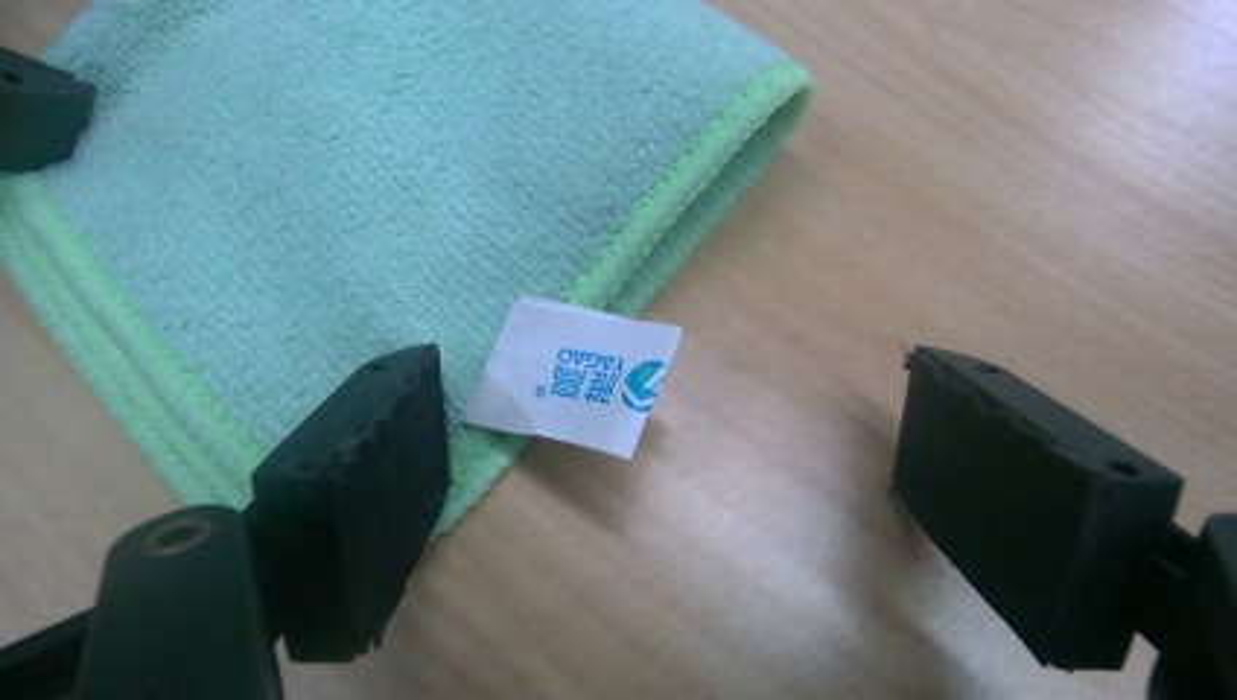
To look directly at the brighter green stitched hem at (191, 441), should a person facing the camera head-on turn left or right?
Right.
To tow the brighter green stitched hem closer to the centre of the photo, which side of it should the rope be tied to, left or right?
Right.
